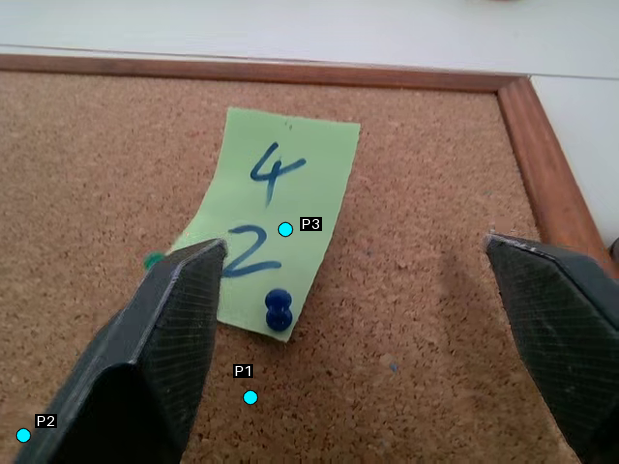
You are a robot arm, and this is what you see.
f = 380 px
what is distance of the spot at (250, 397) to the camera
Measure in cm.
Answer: 9.8
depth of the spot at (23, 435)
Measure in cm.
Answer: 9.2
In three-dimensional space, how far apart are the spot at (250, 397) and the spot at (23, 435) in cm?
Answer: 5.5
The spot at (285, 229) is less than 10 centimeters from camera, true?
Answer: No
